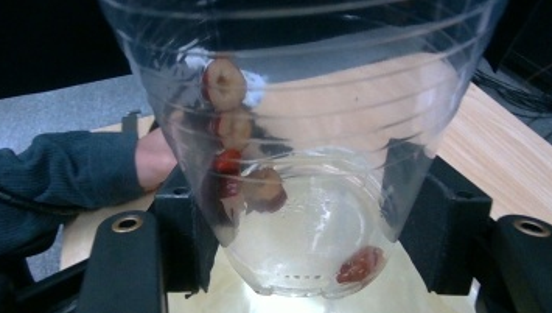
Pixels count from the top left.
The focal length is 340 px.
How far does the surface at [30, 122] sit from the surface at [520, 44]?
Answer: About 2.04 meters.
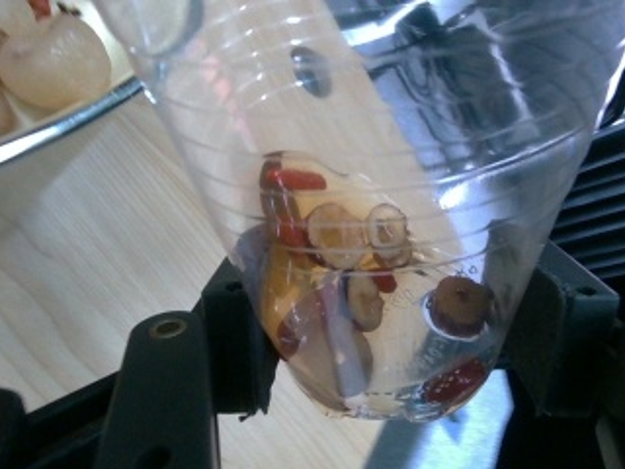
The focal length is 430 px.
How far does the surface at [102, 210] sit from the surface at [38, 274]?
Answer: About 0.04 meters.
